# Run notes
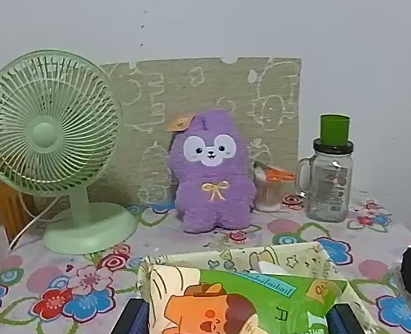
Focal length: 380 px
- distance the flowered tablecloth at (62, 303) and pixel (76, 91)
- 28.1 centimetres
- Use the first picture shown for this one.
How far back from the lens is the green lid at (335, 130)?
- 60.0 centimetres
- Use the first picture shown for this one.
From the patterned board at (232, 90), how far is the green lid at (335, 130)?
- 21.2 centimetres
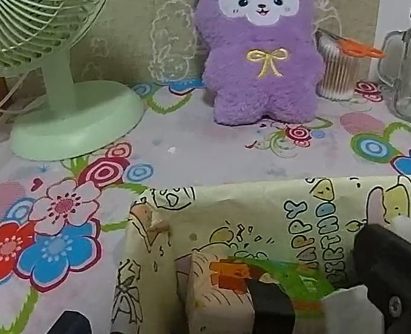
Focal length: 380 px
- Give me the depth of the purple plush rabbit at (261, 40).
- 38.1 centimetres
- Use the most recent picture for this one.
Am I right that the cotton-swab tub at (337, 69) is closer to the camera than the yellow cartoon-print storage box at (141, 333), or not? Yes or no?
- No
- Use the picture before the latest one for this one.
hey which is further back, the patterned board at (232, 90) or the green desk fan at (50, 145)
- The patterned board
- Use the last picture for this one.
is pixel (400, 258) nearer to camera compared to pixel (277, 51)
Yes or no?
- Yes
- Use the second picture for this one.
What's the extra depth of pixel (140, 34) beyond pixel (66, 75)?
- 9.1 centimetres
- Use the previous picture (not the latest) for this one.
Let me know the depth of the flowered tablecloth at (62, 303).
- 45.4 centimetres
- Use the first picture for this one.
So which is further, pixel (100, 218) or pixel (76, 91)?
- Pixel (100, 218)
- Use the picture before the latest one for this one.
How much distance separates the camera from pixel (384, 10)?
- 66.4 centimetres
